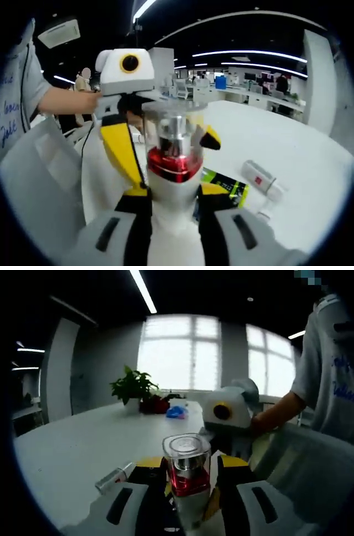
(1) distance the white tube at (259, 178) and the spot at (185, 65)
Use mm. No need to be exact. Format: JSON
Solution: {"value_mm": 6162}
(2) Could you estimate how far the white tube at (259, 178) is from the camera, in mm? No need to be exact. Format: JSON
Solution: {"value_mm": 173}
(3) What's the camera's distance to the spot at (234, 143), in mm? No need to be exact. Format: JSON
Solution: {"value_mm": 336}
(4) distance from camera to the spot at (167, 199), in mm? No need to be exact. Format: JSON
Solution: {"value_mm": 79}
(5) Quick check: how far is the spot at (243, 178) from the spot at (167, 199), in mm? No need to be exact. Format: JSON
Solution: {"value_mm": 201}
(6) At what distance from the camera does the spot at (194, 63) appear, in mm? No need to be exact. Format: JSON
Solution: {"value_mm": 5206}
(7) How far into the scene is the spot at (185, 65), counting from the camera, in mm? No need to be exact. Format: JSON
Solution: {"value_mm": 5242}
(8) I want the one farther from the camera, the spot at (124, 51) or the spot at (243, 178). Format: JSON
Solution: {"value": "spot at (243, 178)"}
